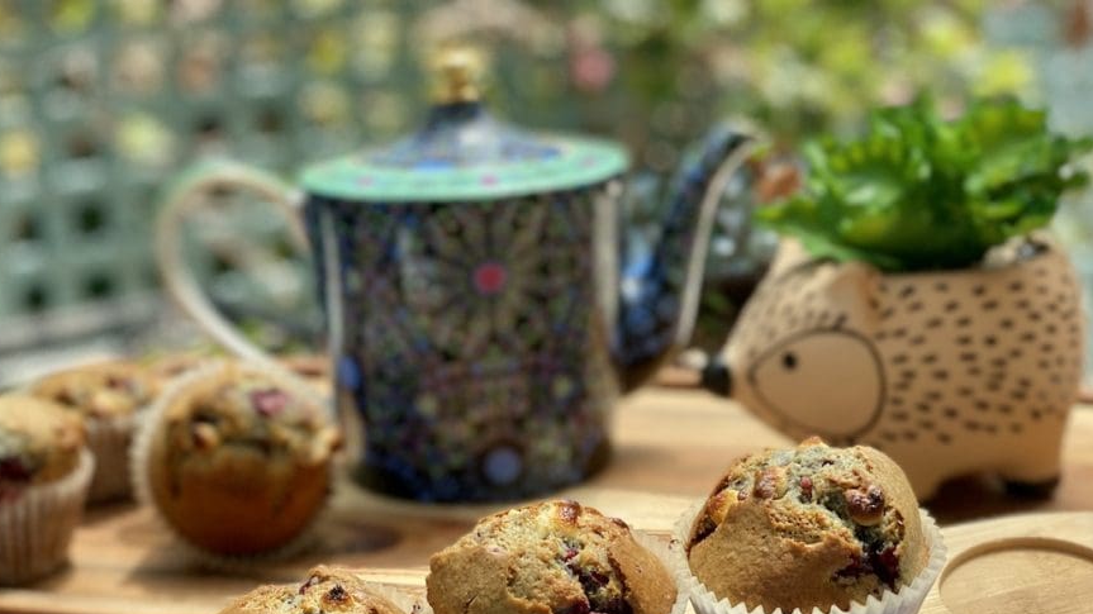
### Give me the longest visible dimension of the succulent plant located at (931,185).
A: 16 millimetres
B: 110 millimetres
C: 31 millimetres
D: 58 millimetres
B

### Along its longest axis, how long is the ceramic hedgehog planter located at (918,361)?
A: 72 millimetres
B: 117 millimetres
B

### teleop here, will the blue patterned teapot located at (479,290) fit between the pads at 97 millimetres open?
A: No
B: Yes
A

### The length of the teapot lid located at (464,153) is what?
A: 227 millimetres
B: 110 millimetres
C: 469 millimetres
B

